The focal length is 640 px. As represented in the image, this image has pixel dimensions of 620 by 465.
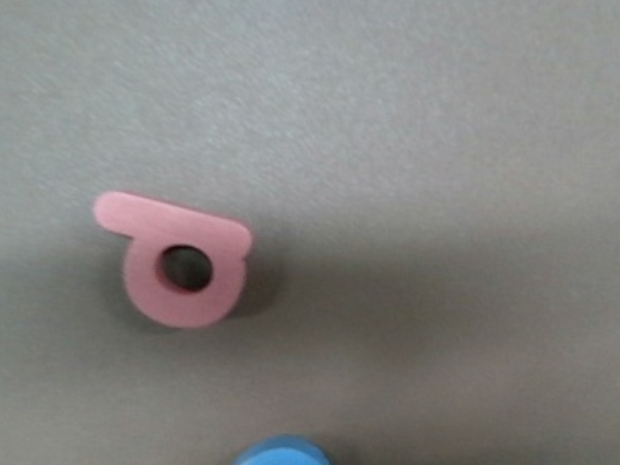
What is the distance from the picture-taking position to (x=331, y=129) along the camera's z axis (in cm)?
14.1

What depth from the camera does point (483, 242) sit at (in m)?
0.143

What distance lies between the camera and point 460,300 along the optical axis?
144mm

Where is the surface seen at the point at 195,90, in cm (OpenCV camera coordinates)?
(-2.4, -3.0, 14.0)

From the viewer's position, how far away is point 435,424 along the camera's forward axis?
0.145 m

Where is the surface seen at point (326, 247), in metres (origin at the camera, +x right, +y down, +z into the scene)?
(0.004, 0.004, 0.143)

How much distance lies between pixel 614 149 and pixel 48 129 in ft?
0.406

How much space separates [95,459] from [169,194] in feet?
0.203

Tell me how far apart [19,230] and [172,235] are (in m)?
0.034

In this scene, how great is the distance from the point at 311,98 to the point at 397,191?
27mm

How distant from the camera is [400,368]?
0.144 m

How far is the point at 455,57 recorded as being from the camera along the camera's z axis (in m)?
0.141

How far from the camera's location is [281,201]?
0.142 meters

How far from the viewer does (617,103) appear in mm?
143

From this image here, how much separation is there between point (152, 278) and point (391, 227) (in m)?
0.052

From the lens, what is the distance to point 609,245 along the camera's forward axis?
5.68 inches

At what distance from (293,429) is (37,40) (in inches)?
3.91

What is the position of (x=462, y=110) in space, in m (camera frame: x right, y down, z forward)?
(0.034, -0.027, 0.142)
